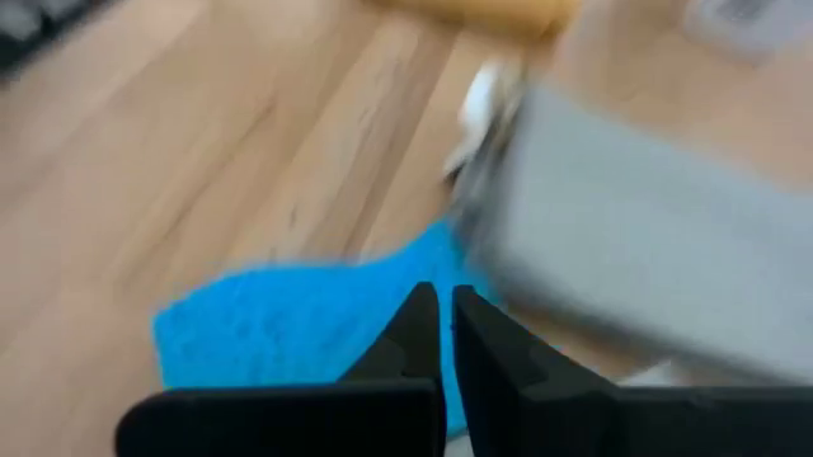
right or left: gripper position relative to the white bottle at 750,27 in the photo?
left
Pretend the robot grabs the blue sponge at 281,324 and brings it to the white bottle at 750,27. Does the gripper carry it left or right in the frame?
right
If the robot picked up the white bottle at 750,27 and set it down at the blue sponge at 281,324, would the object move farther from the camera or closer to the camera?
closer
Picture-wise, does getting the blue sponge at 281,324 to the white bottle at 750,27 require moving it down or up?
up
